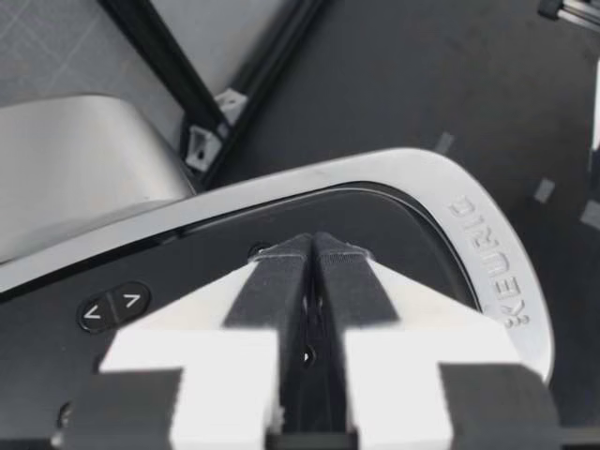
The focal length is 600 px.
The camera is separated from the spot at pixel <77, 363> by 17.0 centimeters.
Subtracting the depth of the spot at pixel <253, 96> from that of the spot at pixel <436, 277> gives -34.2 centimeters.
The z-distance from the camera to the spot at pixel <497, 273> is 18.3 centimeters.
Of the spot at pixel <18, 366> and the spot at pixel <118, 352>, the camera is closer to the spot at pixel <118, 352>.
